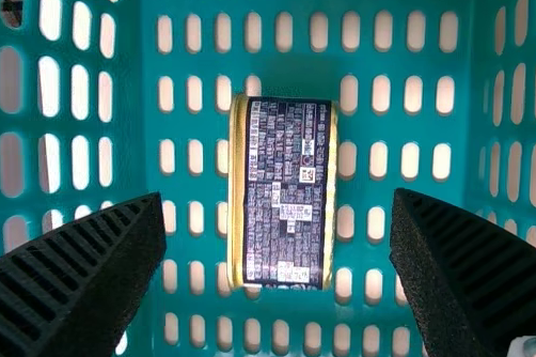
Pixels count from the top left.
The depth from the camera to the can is 20 cm.
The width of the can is 5 cm.
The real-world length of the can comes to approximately 9 cm.
